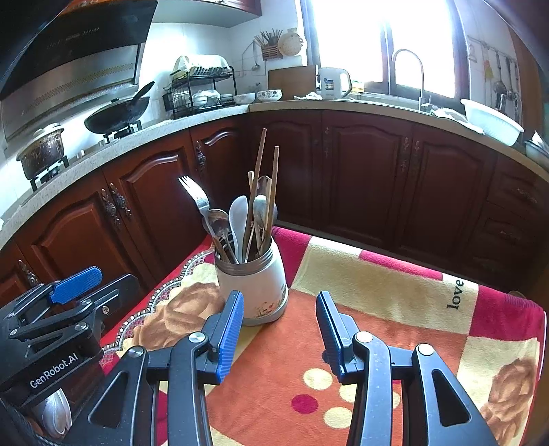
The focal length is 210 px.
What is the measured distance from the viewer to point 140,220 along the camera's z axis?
2.214ft

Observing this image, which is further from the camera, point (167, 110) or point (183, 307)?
point (167, 110)

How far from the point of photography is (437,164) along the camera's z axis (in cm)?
64.8

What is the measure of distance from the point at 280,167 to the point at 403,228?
2.345 feet

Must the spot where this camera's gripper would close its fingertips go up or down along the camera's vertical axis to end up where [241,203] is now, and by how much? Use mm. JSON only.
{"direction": "up", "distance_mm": 93}

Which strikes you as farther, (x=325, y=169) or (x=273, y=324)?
(x=325, y=169)

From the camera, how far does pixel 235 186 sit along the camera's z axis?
3.623 feet

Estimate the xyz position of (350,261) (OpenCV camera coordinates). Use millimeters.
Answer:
(128, 31, 348)

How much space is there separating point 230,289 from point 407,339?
283mm

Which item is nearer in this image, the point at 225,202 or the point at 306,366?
the point at 306,366

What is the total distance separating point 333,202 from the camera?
106.7 cm

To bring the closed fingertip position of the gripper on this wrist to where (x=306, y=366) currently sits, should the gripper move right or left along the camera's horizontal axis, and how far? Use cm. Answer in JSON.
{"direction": "right", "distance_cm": 4.1}

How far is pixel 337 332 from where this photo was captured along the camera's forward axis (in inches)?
3.32

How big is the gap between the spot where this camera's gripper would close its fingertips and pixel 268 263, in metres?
0.143

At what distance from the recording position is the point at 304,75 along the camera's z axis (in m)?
1.120

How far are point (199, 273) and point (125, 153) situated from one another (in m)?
0.525

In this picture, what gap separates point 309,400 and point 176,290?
324mm

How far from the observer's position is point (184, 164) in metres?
0.777

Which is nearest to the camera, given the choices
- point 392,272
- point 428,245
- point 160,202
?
point 392,272

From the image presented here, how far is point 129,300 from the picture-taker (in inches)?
4.68

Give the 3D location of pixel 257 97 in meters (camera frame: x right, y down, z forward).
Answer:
(-0.122, -0.945, 1.126)

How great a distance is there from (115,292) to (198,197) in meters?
0.181

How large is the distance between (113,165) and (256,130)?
0.751m

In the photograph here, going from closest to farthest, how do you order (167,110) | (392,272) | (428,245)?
(392,272) → (428,245) → (167,110)

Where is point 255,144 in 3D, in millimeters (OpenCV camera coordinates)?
(-116, -547, 1077)

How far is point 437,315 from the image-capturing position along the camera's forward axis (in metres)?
0.259

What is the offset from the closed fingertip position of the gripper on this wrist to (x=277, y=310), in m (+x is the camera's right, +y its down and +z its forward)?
(0.000, 0.066, 0.186)
